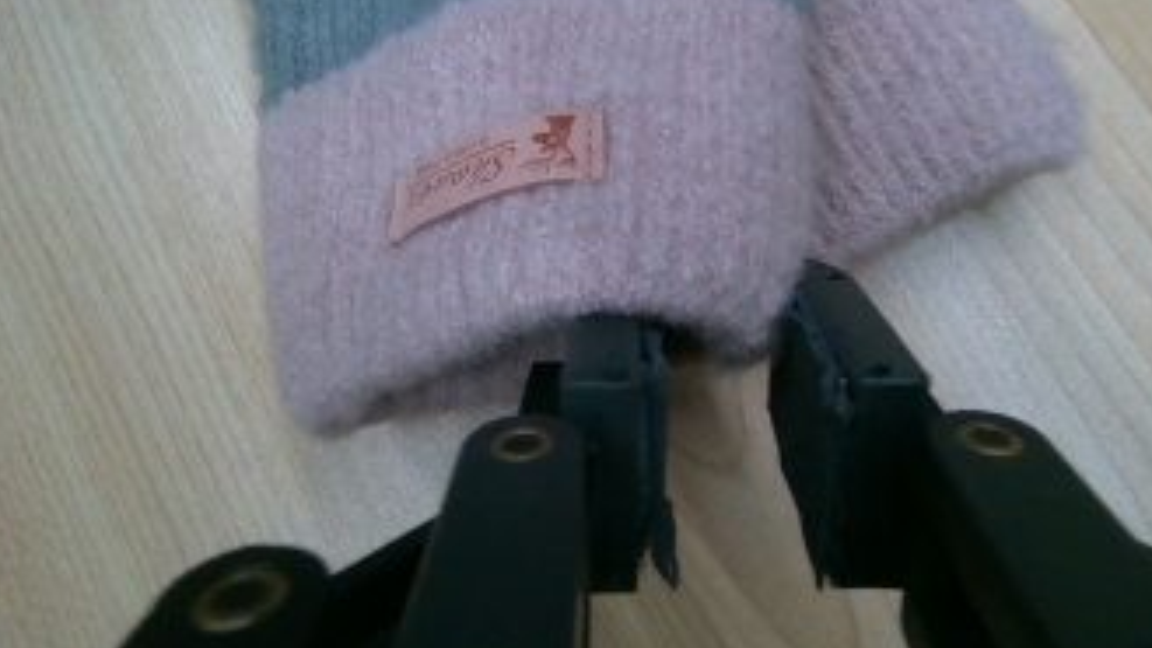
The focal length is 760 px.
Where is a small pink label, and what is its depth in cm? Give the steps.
Pixel: (498, 173)
Opposite edges: (392, 199), (603, 134)
Apparent size = sqrt((603 - 392)^2 + (199 - 134)^2) = 221 px
Physical size ≈ 2.9 cm
Distance from the camera = focal length * physical size / apparent size = 760 * 2.9 / 221 = 10.0 cm
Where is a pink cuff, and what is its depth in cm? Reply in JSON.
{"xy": [551, 229], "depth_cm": 9.0}
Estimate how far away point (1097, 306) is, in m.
0.130
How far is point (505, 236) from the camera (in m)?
0.095
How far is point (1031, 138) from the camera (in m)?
0.114
